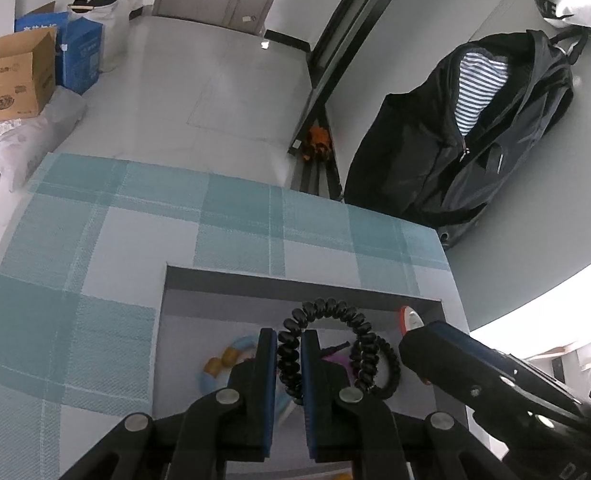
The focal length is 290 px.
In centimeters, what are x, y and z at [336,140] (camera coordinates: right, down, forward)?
(15.3, -37.4, 105.6)

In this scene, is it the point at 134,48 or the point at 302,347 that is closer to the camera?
the point at 302,347

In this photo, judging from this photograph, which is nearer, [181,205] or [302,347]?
[302,347]

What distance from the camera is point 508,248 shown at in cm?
35.4

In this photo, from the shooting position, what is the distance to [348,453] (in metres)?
0.058

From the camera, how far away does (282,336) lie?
113 mm

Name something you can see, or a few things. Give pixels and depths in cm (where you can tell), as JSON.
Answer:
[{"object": "light-blue ring", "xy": [215, 372]}, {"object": "black jacket", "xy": [468, 133], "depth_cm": 32.5}, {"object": "black spiral hair tie", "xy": [337, 314]}, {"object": "grey open box", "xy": [296, 287], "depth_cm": 15.5}]

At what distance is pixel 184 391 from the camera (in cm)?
14.5

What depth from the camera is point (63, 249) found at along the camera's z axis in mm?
158

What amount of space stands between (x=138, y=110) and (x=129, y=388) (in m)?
1.034

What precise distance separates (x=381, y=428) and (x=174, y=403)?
5.05 inches

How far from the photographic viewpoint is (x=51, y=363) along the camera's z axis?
0.117 meters

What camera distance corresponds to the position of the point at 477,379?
8.3 centimetres

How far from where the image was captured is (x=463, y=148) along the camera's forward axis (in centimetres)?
32.6

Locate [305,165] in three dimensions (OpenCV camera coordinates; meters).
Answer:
(0.037, -0.271, 1.038)

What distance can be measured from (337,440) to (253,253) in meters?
0.175

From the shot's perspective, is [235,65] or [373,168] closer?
[373,168]

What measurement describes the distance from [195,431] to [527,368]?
0.549 ft
